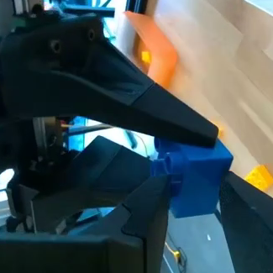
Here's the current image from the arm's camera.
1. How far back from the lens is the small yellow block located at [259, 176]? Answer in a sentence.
The distance between the lens and the small yellow block located at [259, 176] is 420 mm.
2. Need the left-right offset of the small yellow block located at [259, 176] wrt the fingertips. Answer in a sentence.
The off-center distance of the small yellow block located at [259, 176] from the gripper centerline is 129 mm right.
